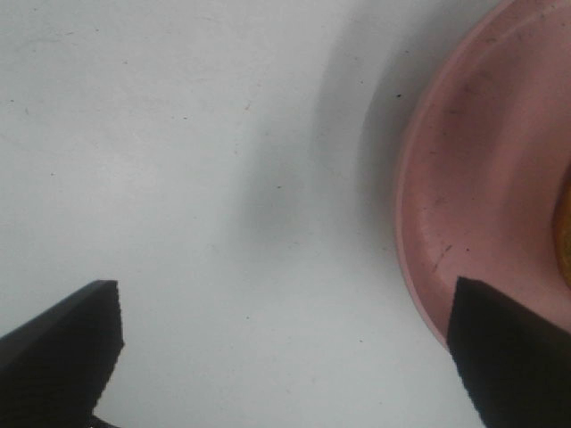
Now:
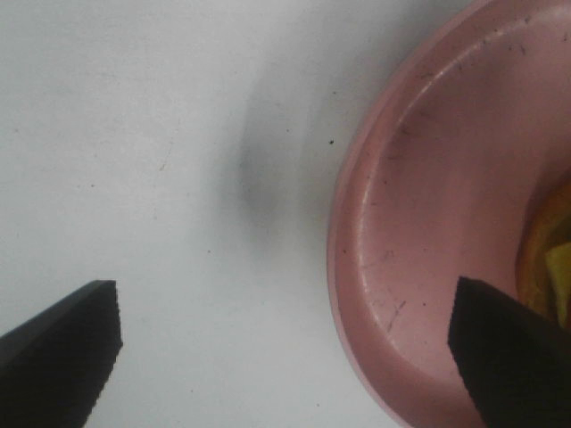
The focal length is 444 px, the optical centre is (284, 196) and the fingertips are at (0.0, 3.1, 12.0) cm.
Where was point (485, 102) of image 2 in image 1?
[537, 69]
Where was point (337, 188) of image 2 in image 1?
[401, 137]
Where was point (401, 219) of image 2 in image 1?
[456, 169]
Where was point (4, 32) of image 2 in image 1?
out of view
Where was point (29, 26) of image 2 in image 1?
out of view
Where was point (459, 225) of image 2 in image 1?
[505, 177]
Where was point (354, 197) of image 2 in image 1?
[417, 145]
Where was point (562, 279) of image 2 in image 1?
out of view
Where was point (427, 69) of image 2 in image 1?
[492, 34]
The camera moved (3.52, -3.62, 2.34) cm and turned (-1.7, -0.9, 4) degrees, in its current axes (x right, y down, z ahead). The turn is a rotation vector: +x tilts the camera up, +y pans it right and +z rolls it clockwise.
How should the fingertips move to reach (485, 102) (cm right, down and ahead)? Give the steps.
In image 1: (537, 69)
Lens distortion: small
With the camera's turn undone = (537, 69) rotated by (1.7, 0.9, -4) degrees = (539, 35)
Shift in y = 35 - 102 = -67 px
Pixels from centre = 35 - 196 = -161 px
Depth = (focal length × move down - pixels from centre × move ahead) / shift = (444 × (-3.62) - (-161) × 2.34) / (-67) = (-1607.28 - (-376.74)) / (-67) = -1230.54 / (-67) = 18.4 cm
Right of the camera ≈ 8.2 cm
Down from the camera ≈ -3.8 cm
Offset = (right, down, depth) - fingertips = (8.2, -3.8, 18.4) - (0.0, 3.1, 12.0) = (8.2, -6.9, 6.4) cm
Between the fingers? no
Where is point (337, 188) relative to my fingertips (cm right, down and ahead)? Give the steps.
In image 1: (401, 137)
Lens distortion: small
With the camera's turn undone = (401, 137) rotated by (1.7, 0.9, -4) degrees = (404, 115)
Shift in y = 115 - 188 = -73 px
Pixels from centre = 115 - 196 = -81 px
Depth = (focal length × move down - pixels from centre × move ahead) / shift = (444 × (-3.62) - (-81) × 2.34) / (-73) = (-1607.28 - (-189.54)) / (-73) = -1417.74 / (-73) = 19.4 cm
Right of the camera = (x - centre x) × depth / focal length = (337 - 284) × 19.4 / 444 = 2.3 cm
Down from the camera = (y - centre y) × depth / focal length = (188 - 196) × 19.4 / 444 = -0.3 cm
Offset = (right, down, depth) - fingertips = (2.3, -0.3, 19.4) - (0.0, 3.1, 12.0) = (2.3, -3.4, 7.4) cm
Between the fingers? no
